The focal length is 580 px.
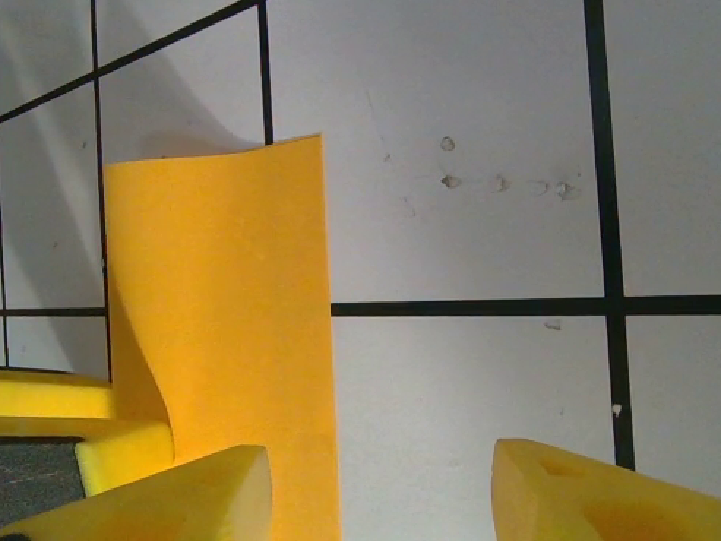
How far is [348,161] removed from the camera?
163 millimetres

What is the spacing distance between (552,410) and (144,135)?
0.581 ft

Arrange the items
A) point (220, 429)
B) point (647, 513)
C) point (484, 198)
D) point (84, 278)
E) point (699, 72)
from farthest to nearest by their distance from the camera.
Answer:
1. point (84, 278)
2. point (220, 429)
3. point (484, 198)
4. point (699, 72)
5. point (647, 513)

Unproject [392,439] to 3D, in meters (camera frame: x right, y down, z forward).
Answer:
(0.009, 0.046, 0.158)

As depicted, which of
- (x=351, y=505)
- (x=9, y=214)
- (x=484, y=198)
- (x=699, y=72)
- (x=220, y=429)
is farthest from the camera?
(x=9, y=214)

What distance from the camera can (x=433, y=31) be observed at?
0.479ft

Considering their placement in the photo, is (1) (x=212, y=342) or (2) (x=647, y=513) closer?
(2) (x=647, y=513)

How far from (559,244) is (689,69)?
1.70 inches

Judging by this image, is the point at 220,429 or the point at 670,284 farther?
the point at 220,429

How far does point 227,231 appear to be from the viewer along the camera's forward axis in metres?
0.194

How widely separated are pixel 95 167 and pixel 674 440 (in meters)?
0.230

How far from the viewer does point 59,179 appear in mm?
262

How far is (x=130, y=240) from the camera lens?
22.4 cm

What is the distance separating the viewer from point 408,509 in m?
0.156

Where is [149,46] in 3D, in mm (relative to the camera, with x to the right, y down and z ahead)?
(-80, -86, 218)

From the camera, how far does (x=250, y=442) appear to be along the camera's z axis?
0.191 metres

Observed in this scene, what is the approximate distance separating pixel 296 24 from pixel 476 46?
2.43 inches

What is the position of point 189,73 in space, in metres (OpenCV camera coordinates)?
(-0.061, -0.070, 0.204)

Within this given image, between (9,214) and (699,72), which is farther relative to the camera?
(9,214)

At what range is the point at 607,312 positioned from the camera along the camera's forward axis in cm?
12.4

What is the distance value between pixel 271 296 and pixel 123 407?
3.51 inches

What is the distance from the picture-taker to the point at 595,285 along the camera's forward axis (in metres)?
0.125

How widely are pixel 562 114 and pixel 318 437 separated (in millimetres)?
113
